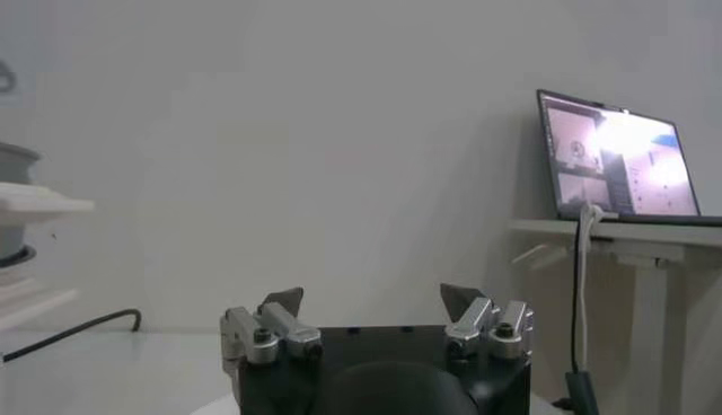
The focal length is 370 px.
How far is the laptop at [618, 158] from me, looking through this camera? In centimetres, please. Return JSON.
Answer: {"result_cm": 74.7}
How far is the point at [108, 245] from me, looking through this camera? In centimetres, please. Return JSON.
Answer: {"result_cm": 53.8}
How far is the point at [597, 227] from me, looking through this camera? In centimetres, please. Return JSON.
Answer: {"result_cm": 50.6}
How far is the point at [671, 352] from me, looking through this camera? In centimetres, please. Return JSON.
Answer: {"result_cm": 53.4}
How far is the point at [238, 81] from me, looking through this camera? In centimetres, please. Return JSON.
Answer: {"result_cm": 59.0}
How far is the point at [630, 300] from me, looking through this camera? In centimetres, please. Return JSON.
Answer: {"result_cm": 64.9}
